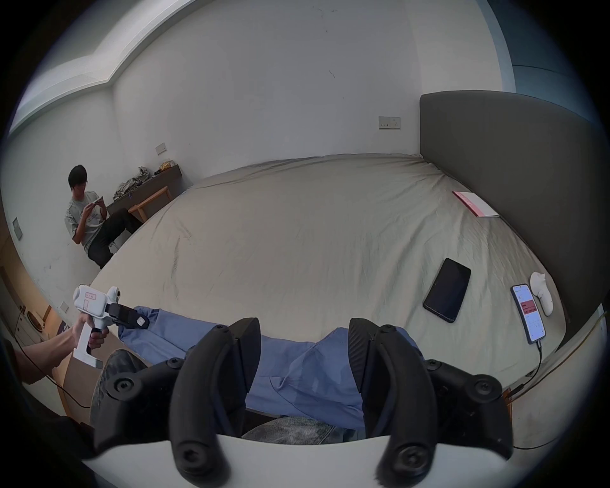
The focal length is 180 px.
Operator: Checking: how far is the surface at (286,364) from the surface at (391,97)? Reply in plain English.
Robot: The surface at (286,364) and the surface at (391,97) are 156.2 cm apart.
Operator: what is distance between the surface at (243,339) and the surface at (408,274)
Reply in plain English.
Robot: Going straight from the surface at (243,339) to the surface at (408,274) covers 37.5 cm.
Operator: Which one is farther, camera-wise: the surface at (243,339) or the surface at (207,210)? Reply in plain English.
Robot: Seen from the camera, of the surface at (243,339) and the surface at (207,210) the further one is the surface at (207,210).
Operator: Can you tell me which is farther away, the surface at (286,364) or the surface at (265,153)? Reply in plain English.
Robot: Of the surface at (286,364) and the surface at (265,153), the camera is farther from the surface at (265,153).
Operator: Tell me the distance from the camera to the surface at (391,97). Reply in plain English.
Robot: From the lens, the surface at (391,97) is about 91.6 cm away.
